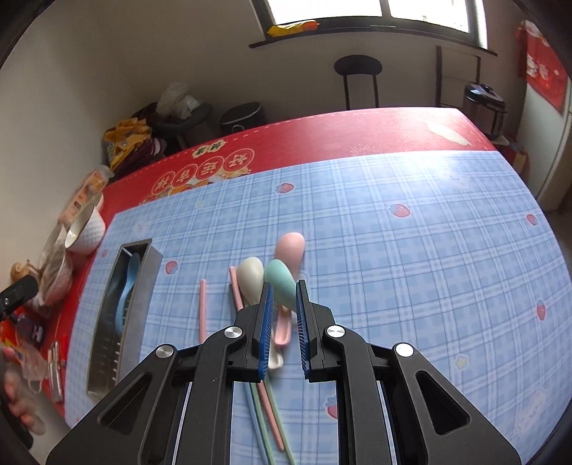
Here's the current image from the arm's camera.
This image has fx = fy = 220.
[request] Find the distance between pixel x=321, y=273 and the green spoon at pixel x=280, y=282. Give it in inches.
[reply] The segment joining pixel x=321, y=273 and the green spoon at pixel x=280, y=282 has a length of 2.1 in.
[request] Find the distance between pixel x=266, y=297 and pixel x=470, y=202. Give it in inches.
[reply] The segment joining pixel x=266, y=297 and pixel x=470, y=202 has a length of 13.1 in.
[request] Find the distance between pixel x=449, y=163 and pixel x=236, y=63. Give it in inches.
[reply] The segment joining pixel x=449, y=163 and pixel x=236, y=63 has a length of 43.9 in.
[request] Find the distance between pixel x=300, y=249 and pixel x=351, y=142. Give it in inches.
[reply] The segment joining pixel x=300, y=249 and pixel x=351, y=142 has a length of 10.1 in.
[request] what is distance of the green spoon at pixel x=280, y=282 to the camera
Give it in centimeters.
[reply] Relative to the camera, the green spoon at pixel x=280, y=282 sits at a depth of 23.2 cm.
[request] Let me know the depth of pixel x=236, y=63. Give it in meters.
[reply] Pixel x=236, y=63 appears at a camera distance of 0.880 m.
